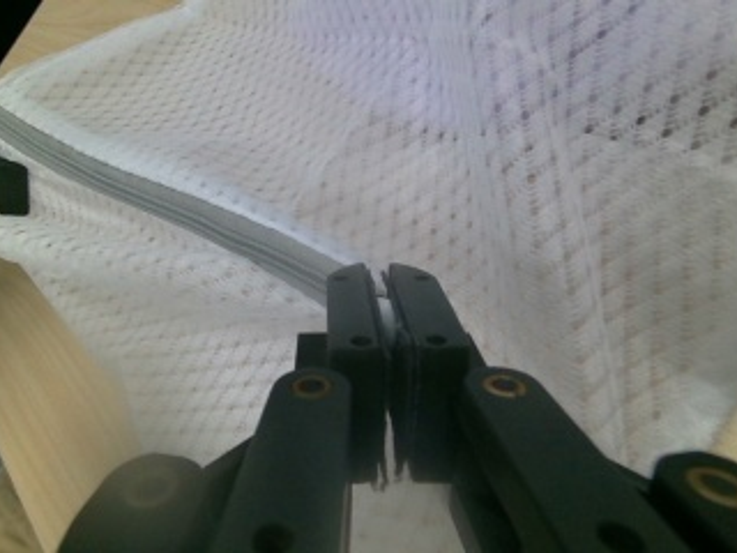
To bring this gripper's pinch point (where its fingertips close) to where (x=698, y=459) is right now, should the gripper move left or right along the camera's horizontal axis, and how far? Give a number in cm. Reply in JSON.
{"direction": "right", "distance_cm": 3.7}

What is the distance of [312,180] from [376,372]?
0.451 feet

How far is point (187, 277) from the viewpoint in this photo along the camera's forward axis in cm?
16.3

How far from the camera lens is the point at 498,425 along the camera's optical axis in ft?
0.200

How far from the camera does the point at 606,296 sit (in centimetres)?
13.7

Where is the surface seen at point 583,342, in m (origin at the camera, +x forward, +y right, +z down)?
(0.138, 0.057, 0.018)

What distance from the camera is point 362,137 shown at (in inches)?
7.81

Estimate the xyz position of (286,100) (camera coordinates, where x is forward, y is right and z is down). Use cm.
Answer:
(22.1, -3.7, -7.9)

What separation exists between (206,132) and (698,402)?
0.663 feet

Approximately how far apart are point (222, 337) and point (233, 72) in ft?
0.443

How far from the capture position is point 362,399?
76 millimetres

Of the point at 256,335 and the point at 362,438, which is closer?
the point at 362,438

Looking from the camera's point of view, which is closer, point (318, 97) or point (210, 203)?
point (210, 203)

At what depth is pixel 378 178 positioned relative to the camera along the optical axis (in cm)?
18.8

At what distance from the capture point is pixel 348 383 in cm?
6.8

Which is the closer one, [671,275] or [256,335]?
[671,275]

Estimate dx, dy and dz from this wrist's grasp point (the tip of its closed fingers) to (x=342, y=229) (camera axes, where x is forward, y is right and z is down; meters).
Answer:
(0.074, -0.011, -0.024)

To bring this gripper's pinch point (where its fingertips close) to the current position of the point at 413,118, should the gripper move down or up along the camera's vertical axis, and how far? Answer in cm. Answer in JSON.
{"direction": "up", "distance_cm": 6.5}

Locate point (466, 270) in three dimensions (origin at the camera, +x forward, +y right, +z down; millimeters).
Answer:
(164, 31, -2)

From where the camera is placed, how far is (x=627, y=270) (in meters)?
0.135

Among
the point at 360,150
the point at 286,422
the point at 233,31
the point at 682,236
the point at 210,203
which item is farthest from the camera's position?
the point at 233,31

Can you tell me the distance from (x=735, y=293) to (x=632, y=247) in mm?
24

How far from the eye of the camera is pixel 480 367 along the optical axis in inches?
2.90

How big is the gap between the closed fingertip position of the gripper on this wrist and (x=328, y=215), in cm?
8.5

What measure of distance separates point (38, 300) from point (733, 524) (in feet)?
1.045

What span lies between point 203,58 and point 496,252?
17.3 centimetres

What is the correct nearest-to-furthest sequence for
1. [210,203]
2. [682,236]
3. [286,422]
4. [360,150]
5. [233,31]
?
[286,422], [682,236], [210,203], [360,150], [233,31]
